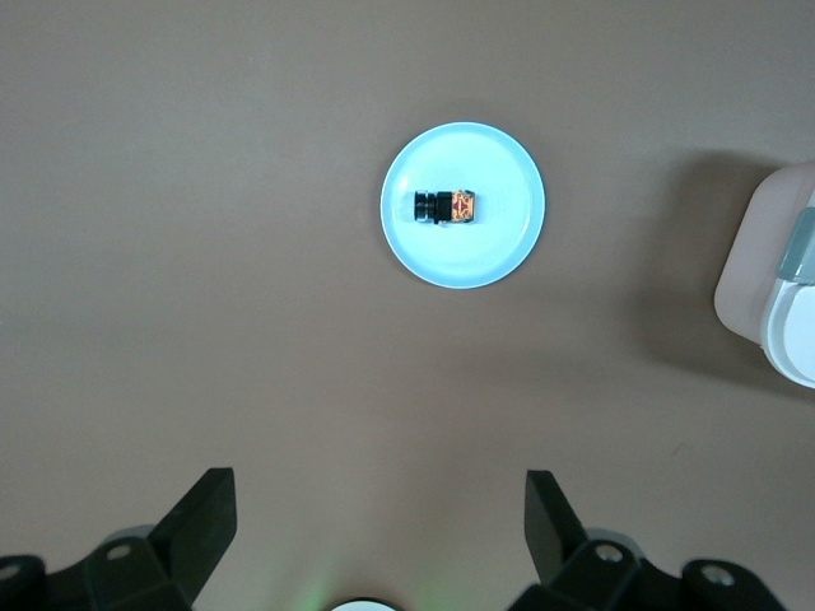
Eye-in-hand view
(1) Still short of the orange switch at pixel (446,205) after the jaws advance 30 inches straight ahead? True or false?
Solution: False
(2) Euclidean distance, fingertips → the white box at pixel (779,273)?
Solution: ~44.3 centimetres
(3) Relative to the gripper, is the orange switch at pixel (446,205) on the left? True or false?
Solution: False
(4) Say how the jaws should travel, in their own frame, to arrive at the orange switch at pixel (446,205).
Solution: Right by 4.9 centimetres, up by 14.6 centimetres, forward by 40.3 centimetres
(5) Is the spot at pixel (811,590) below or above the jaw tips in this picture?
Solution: Below
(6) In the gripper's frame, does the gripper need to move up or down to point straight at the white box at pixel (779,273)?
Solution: Up
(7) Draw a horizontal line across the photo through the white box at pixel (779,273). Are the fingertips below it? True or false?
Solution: True
